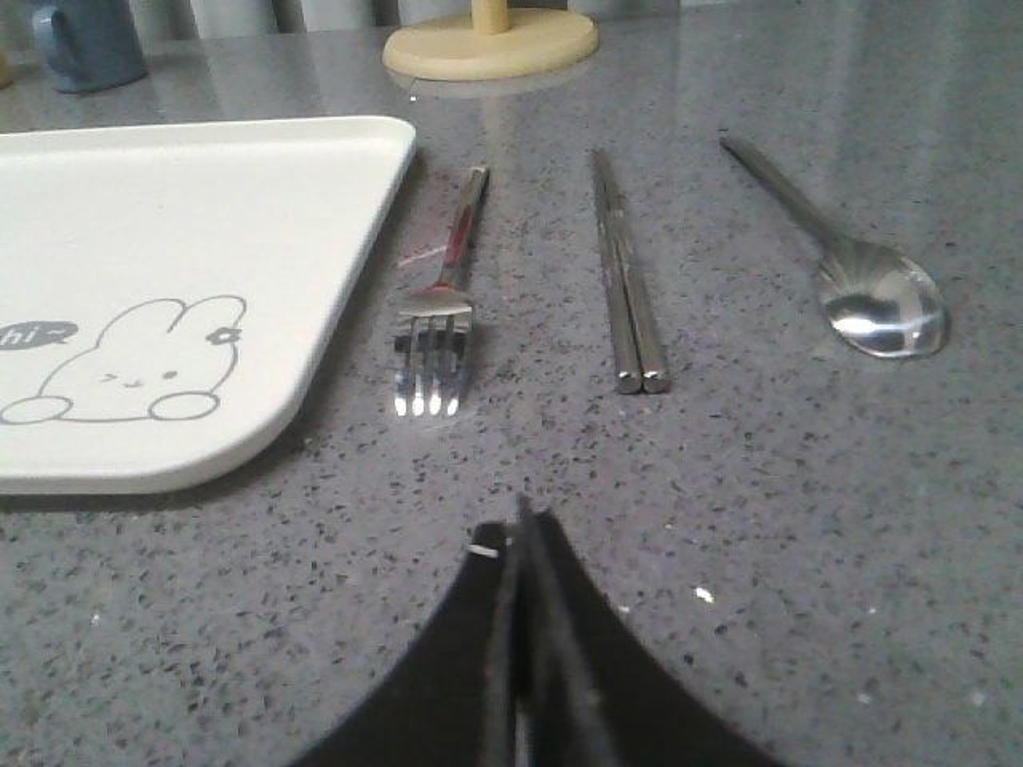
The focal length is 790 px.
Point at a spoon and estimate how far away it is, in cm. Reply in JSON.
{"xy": [883, 302], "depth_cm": 24.4}
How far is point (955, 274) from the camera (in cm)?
26.4
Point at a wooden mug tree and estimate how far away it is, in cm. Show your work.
Position in the image: (499, 40)
Opposite edges: (386, 44), (597, 34)
Apparent span = sqrt((597 - 386)^2 + (44 - 34)^2) = 211 px
True span: about 14.3 cm
Depth = focal length * true span / apparent span = 790 * 14.3 / 211 = 53.5 cm
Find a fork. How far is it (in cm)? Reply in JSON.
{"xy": [435, 315], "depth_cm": 24.6}
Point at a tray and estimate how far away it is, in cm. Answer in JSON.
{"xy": [183, 262], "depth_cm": 31.1}
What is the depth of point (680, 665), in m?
0.155
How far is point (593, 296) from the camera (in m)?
0.270
